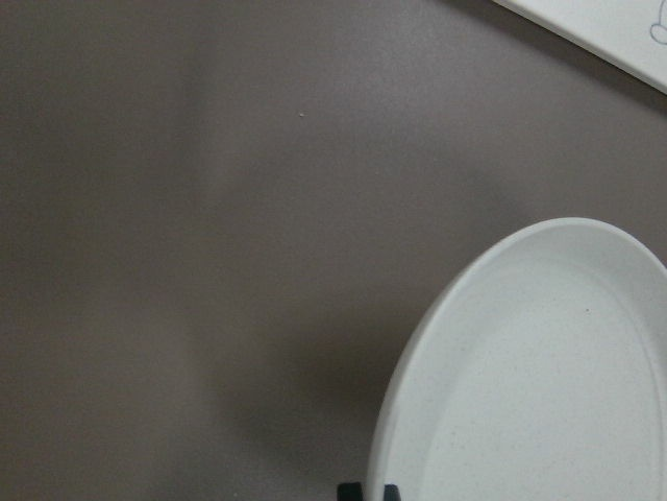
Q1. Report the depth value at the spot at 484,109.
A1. Around 268 millimetres.

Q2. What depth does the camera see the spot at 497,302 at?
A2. Around 195 millimetres.

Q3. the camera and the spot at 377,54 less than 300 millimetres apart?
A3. Yes.

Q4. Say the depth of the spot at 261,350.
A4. Around 228 millimetres.

